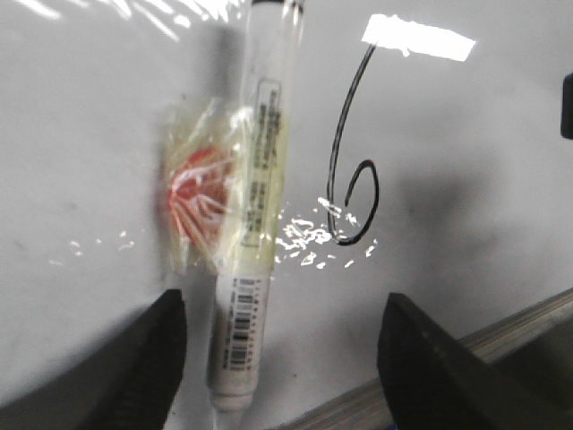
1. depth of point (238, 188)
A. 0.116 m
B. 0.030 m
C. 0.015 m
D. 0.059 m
A
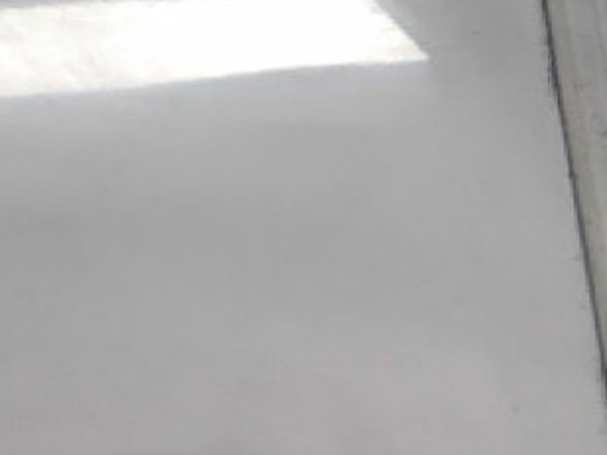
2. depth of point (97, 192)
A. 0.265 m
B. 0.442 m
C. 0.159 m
C
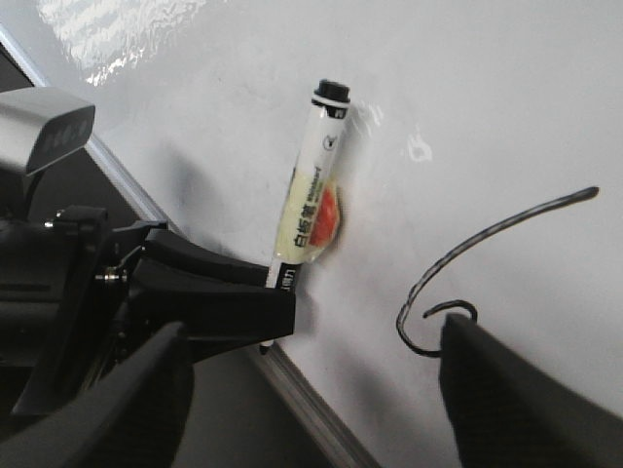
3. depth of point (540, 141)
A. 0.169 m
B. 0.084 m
A
